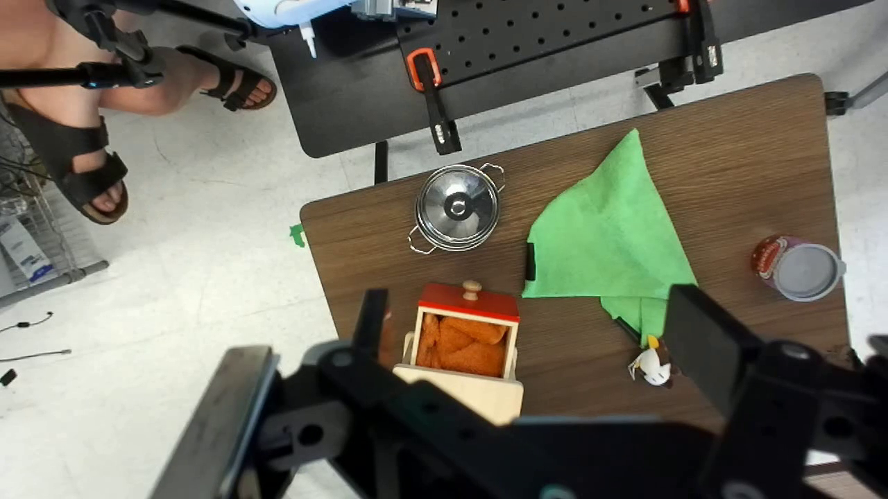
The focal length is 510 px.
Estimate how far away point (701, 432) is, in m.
0.09
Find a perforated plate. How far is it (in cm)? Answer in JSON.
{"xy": [485, 35], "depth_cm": 56.4}
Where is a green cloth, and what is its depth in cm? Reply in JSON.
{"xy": [608, 254], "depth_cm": 60.3}
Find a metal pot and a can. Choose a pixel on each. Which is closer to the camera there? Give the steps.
Metal pot: pixel (458, 199), depth ≈ 61.5 cm
Can: pixel (796, 265), depth ≈ 55.4 cm
Depths: 55.4 < 61.5
Closer: can
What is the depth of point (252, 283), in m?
1.54
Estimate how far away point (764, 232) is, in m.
0.60
